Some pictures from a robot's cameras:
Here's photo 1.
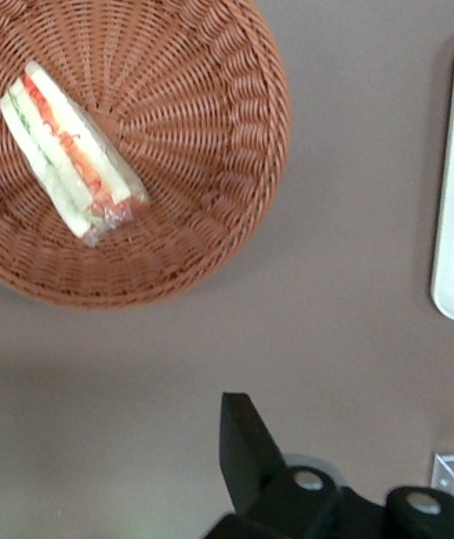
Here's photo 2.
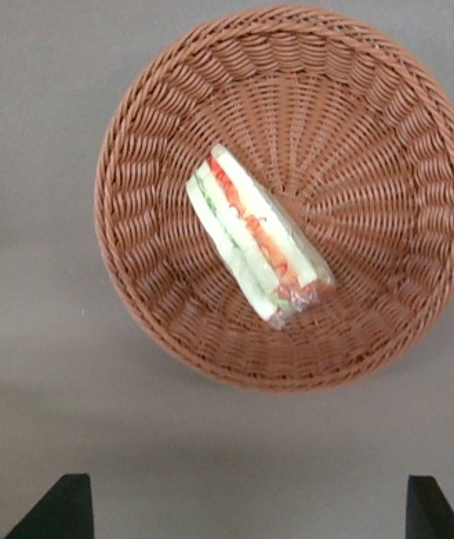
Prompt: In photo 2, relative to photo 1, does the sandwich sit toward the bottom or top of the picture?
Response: bottom

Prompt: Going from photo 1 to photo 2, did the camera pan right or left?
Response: left

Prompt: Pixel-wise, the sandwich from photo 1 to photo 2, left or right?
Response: right

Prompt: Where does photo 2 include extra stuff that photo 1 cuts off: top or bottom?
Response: top

